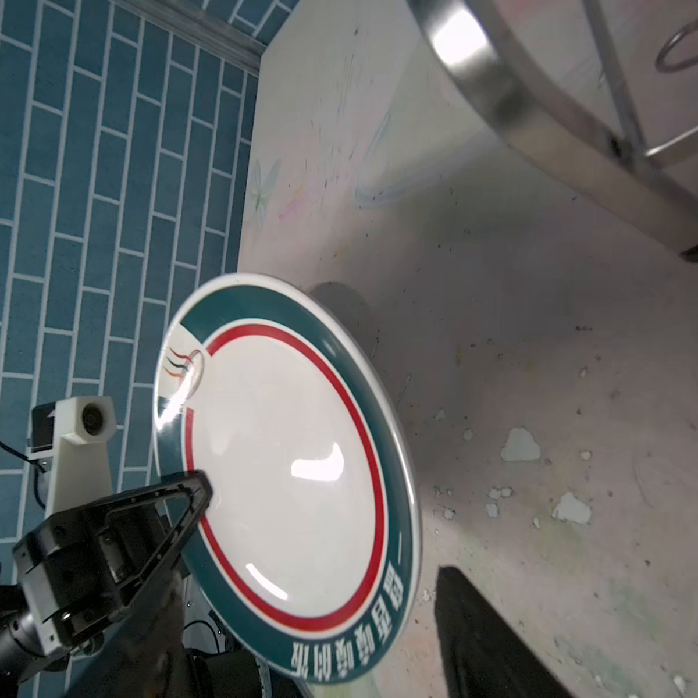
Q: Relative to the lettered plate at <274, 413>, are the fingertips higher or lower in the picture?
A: lower
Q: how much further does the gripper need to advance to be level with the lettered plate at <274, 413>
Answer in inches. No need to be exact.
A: roughly 4 inches
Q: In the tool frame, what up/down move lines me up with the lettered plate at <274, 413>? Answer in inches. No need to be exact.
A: down: 1 inch
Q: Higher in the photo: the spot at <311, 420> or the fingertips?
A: the spot at <311, 420>
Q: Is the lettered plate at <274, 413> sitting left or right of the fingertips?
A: left
